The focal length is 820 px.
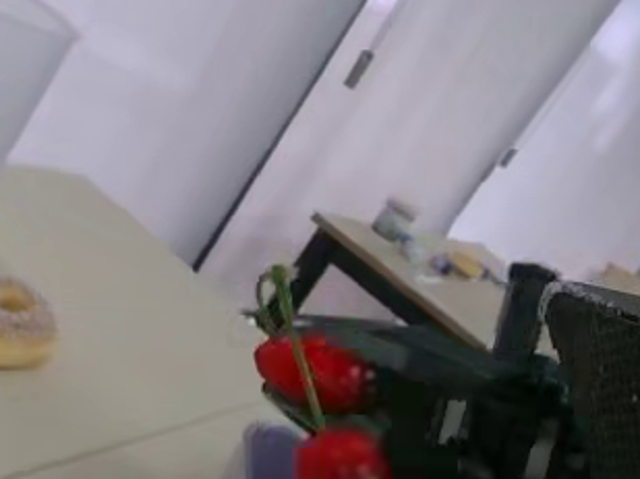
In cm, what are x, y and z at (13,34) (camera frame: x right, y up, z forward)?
(-14.8, 10.0, 37.9)

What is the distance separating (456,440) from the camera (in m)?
0.22

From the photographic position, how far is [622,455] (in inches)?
3.54

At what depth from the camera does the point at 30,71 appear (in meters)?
0.40

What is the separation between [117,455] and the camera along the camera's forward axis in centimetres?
51.0

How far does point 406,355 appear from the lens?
21.7 cm

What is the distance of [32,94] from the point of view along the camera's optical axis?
41.3 centimetres

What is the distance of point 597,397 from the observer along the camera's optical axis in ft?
0.31

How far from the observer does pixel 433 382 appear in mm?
216

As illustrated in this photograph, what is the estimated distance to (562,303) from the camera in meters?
0.10
